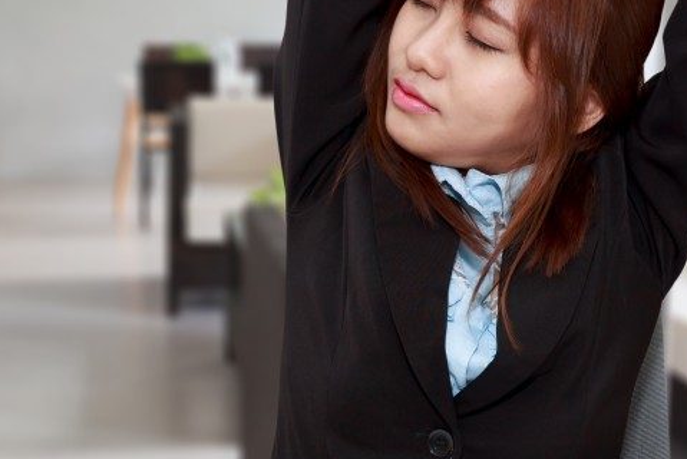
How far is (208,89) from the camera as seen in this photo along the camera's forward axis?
7836 millimetres

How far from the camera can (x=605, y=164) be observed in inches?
42.3

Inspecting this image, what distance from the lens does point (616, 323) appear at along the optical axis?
3.42 ft

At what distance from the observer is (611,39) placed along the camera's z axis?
1.03 metres

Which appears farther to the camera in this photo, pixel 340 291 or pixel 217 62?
pixel 217 62

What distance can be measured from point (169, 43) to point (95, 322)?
524cm

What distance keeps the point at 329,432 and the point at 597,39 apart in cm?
34

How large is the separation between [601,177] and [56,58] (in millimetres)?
10111

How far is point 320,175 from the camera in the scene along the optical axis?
111 cm

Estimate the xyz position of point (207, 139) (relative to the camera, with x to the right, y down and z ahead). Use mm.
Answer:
(-607, -402, 6597)

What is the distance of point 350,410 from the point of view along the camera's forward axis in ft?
3.41

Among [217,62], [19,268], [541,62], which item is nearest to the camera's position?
[541,62]

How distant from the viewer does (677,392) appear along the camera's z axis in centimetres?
371

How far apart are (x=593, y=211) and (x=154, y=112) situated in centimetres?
688

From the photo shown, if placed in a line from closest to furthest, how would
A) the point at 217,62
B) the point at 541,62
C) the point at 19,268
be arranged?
the point at 541,62
the point at 19,268
the point at 217,62

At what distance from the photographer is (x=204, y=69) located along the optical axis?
7.76m

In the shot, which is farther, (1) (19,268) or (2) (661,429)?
(1) (19,268)

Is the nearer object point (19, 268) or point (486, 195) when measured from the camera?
point (486, 195)

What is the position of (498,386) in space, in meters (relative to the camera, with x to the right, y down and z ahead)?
(0.11, 0.11, 1.02)

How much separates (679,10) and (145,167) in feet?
24.6

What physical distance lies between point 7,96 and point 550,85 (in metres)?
10.2

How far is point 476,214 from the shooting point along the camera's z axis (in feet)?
3.54

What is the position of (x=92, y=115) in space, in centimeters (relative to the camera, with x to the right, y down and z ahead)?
(-184, -84, 1090)
